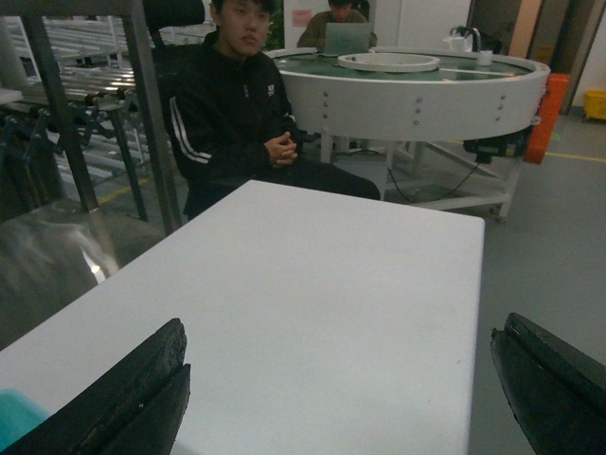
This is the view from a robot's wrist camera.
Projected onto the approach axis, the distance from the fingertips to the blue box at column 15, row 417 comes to 0.093 meters.
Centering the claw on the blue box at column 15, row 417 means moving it 0.214 meters to the left and 0.174 meters down.
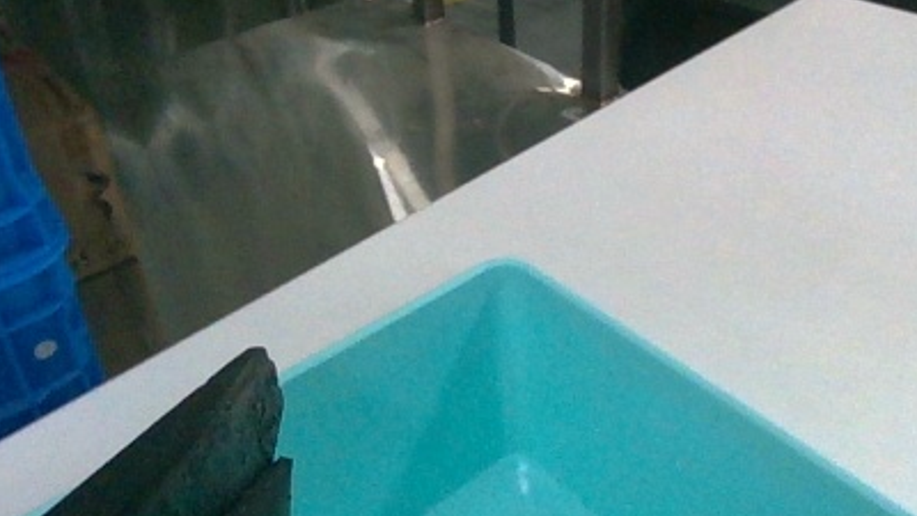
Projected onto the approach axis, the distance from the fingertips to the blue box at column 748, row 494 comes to 0.129 meters.
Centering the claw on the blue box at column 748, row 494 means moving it 0.046 meters to the right and 0.181 meters down.
